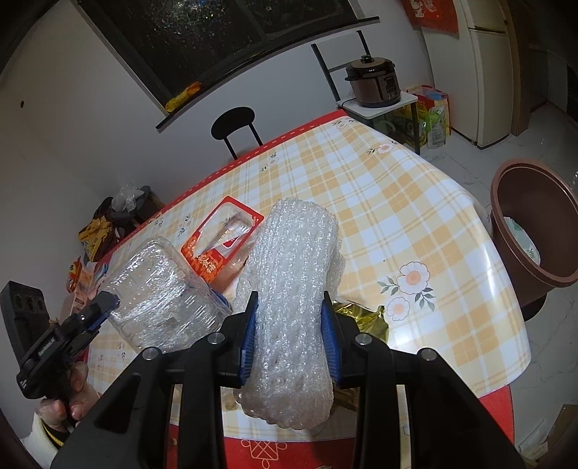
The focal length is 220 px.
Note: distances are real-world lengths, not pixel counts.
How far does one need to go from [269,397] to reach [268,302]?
4.3 centimetres

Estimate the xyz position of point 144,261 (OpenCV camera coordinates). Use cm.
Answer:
(-14.4, 2.1, 19.0)

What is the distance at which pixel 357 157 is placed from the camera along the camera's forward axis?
37.8 cm

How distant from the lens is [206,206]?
53.9 centimetres

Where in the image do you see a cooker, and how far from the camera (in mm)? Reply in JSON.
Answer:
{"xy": [376, 83], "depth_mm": 853}

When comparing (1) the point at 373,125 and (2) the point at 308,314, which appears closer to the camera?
(2) the point at 308,314

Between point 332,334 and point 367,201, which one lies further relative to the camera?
point 367,201

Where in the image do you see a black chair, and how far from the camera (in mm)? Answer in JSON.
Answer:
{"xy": [235, 126], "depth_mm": 983}

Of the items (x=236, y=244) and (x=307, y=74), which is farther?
(x=307, y=74)

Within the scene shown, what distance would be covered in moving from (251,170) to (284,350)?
1.677 ft

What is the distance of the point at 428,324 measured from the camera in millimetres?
188

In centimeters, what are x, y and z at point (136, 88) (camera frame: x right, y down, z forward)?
(-89.8, -89.7, 85.2)

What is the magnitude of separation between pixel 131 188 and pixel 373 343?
1520 millimetres

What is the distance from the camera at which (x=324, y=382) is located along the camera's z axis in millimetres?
78

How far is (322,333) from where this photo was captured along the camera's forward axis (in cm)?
8.9

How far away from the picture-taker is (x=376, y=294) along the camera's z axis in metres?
0.240

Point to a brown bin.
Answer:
(531, 231)

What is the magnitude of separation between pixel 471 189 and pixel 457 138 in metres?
0.539

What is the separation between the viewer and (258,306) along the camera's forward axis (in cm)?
9.7

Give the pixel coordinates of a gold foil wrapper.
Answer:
(365, 321)

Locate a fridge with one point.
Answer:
(495, 72)

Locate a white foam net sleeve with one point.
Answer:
[293,289]

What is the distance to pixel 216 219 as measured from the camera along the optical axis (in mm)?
407
